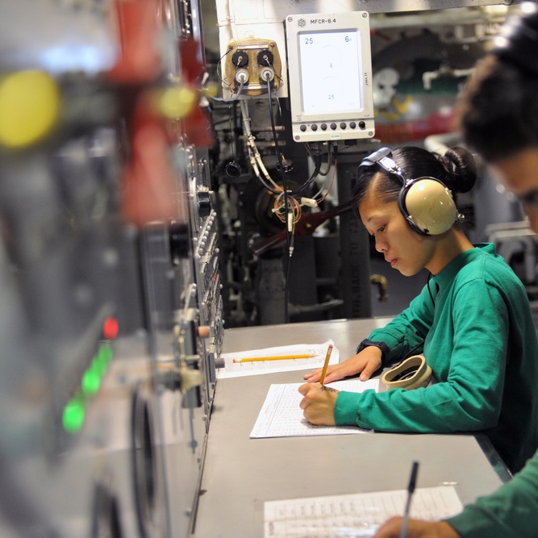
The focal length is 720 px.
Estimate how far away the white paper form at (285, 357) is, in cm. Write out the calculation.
Edge pixels: (217, 369), (339, 354)
Actual size across the line of sight ≈ 32.8 cm
Size in the image = √((339 - 217)² + (369 - 354)²) = 123 px
Distance from the camera = focal length × actual size / size in the image = 720 × 32.8 / 123 = 192.0 cm
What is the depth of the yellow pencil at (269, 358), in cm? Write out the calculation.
Edge pixels: (232, 360), (315, 355)
Actual size across the line of sight ≈ 22.5 cm
Size in the image = √((315 - 232)² + (360 - 355)²) = 83 px
Distance from the camera = focal length × actual size / size in the image = 720 × 22.5 / 83 = 195.2 cm
